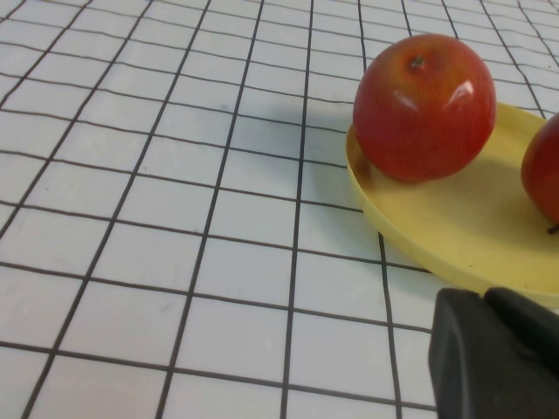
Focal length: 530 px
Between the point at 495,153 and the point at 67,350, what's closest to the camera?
The point at 67,350.

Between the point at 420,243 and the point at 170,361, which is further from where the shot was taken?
The point at 420,243.

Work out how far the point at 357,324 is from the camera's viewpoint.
0.252 metres.

